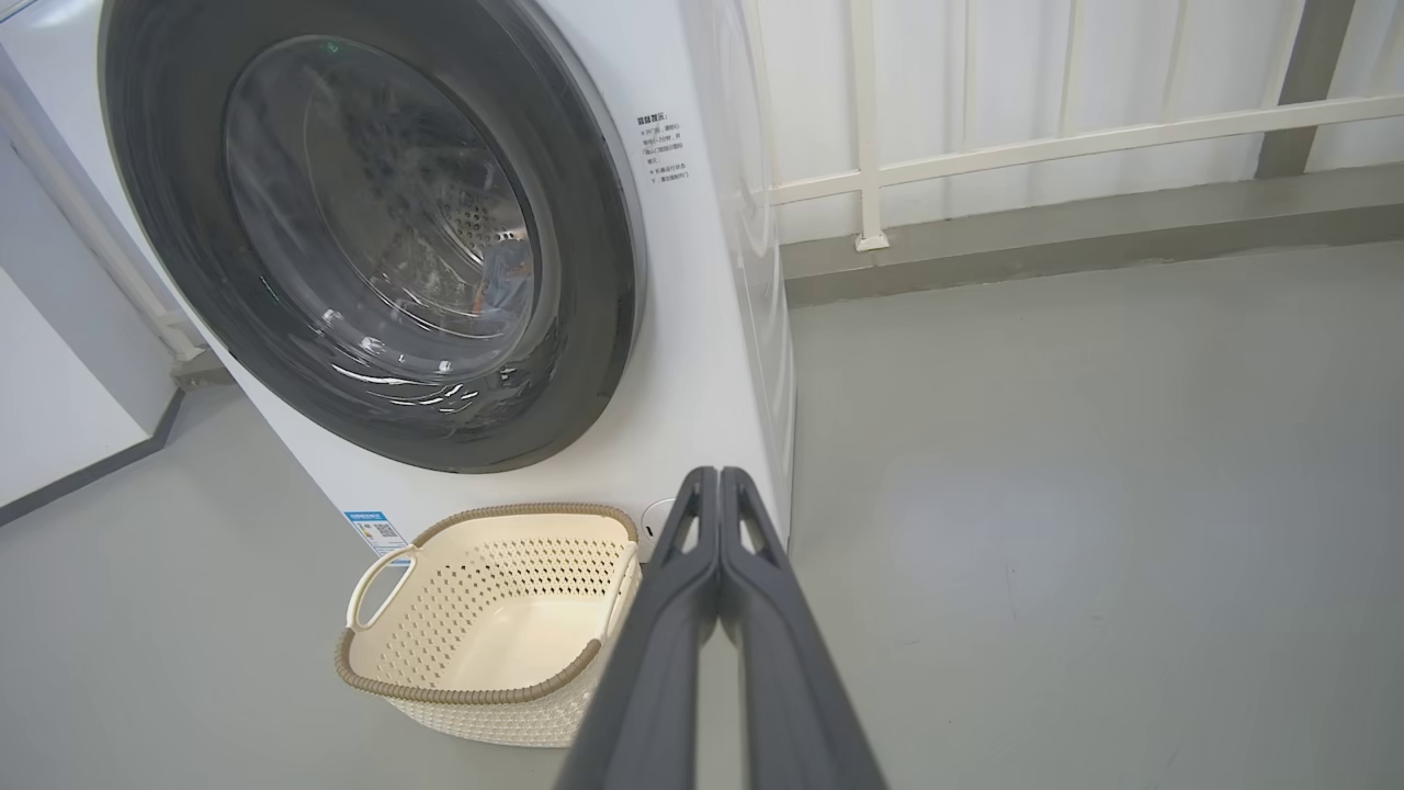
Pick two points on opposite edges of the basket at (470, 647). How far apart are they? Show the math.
Actual size ≈ 22.9 cm
Edge pixels: (437, 730), (530, 505)
Size in the image = √((530 − 437)² + (730 − 505)²) = 243 px
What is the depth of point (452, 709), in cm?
41.6
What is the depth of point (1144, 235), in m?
1.053
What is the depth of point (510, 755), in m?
0.505
